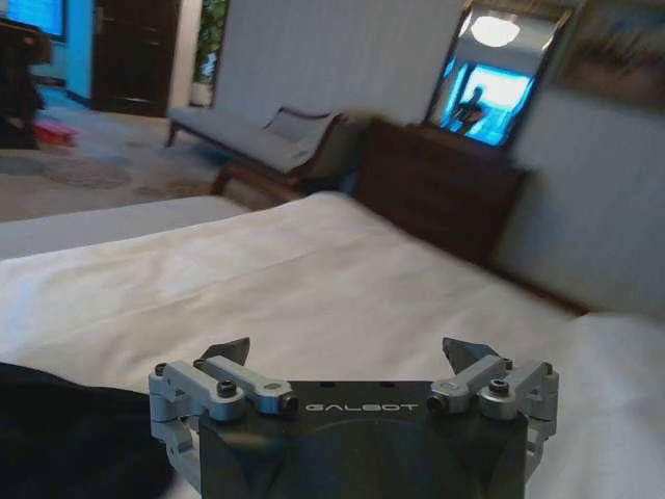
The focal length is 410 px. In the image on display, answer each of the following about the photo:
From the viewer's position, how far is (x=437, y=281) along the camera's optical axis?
1.19 m

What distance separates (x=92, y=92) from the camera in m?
4.23

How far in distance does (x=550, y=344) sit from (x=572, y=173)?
2.23 meters

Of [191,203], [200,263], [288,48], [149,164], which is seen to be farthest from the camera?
[288,48]

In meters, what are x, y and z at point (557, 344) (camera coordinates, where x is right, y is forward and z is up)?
(0.611, 1.073, -0.248)

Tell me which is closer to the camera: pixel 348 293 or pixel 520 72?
pixel 348 293

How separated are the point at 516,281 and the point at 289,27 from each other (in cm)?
298.6

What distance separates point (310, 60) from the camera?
369.0 centimetres

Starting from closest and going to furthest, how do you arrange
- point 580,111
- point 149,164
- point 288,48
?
point 580,111
point 149,164
point 288,48

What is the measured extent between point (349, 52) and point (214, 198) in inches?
92.36

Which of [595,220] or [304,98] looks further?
[304,98]

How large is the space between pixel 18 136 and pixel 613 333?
357.8cm

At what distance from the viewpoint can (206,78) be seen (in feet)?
18.08

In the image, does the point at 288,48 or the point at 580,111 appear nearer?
the point at 580,111

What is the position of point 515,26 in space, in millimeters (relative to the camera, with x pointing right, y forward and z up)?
(1297, 2780, 1551)

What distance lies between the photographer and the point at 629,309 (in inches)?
109.23

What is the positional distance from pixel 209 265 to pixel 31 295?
332mm

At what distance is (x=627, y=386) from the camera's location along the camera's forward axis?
2.685ft

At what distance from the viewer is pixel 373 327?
86.4cm

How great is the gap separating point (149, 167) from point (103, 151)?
409 millimetres

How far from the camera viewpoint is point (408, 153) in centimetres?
290.0

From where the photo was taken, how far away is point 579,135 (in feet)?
9.02

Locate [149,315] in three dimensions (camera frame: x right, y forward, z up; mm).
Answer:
(-304, 690, -109)
